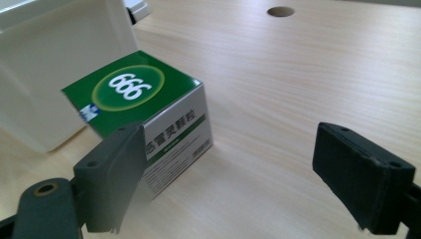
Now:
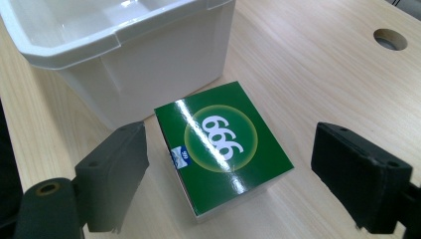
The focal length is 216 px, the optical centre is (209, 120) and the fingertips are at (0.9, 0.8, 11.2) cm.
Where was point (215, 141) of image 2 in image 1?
[123, 90]
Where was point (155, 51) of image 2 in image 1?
[52, 44]
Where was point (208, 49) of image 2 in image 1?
[113, 43]
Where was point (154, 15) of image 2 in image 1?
[31, 2]
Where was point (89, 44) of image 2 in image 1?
out of view
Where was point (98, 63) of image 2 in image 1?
out of view
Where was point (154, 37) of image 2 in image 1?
[43, 27]
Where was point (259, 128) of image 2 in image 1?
[165, 70]
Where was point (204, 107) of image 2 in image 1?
[110, 73]
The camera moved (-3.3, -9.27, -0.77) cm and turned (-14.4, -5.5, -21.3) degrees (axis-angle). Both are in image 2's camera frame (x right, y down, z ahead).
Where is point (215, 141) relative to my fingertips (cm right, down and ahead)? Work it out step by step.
Same point in image 1: (123, 90)
Lens distortion: small
Corrected for the turn = (123, 90) rotated by (14.4, 5.5, 21.3) degrees = (167, 6)
Shift in y = 6 - 141 = -135 px
Pixels from centre = 6 - 120 = -114 px
Depth = (focal length × move down - pixels from centre × move ahead) / shift = (216 × (-9.27) - (-114) × (-0.77)) / (-135) = (-2002.32 - 87.78) / (-135) = -2090.1 / (-135) = 15.5 cm
Right of the camera = (x - centre x) × depth / focal length = (215 - 209) × 15.5 / 216 = 0.4 cm
Down from the camera = (y - centre y) × depth / focal length = (141 - 120) × 15.5 / 216 = 1.5 cm
From the fingertips = (right, down, depth) - fingertips = (0.4, 1.5, 15.5) - (0.9, 0.8, 11.2) = (-0.5, 0.7, 4.3) cm
Between the fingers? no
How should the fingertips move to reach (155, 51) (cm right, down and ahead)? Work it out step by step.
Same point in image 1: (52, 44)
Lens distortion: small
Corrected for the turn = (52, 44) rotated by (14.4, 5.5, 21.3) degrees = (111, -73)
Shift in y = -73 - 51 = -124 px
Pixels from centre = -73 - 120 = -193 px
Depth = (focal length × move down - pixels from centre × move ahead) / shift = (216 × (-9.27) - (-193) × (-0.77)) / (-124) = (-2002.32 - 148.61) / (-124) = -2150.93 / (-124) = 17.3 cm
Right of the camera = (x - centre x) × depth / focal length = (155 - 209) × 17.3 / 216 = -4.3 cm
Down from the camera = (y - centre y) × depth / focal length = (51 - 120) × 17.3 / 216 = -5.5 cm
From the fingertips = (right, down, depth) - fingertips = (-4.3, -5.5, 17.3) - (0.9, 0.8, 11.2) = (-5.2, -6.3, 6.1) cm
Between the fingers? no
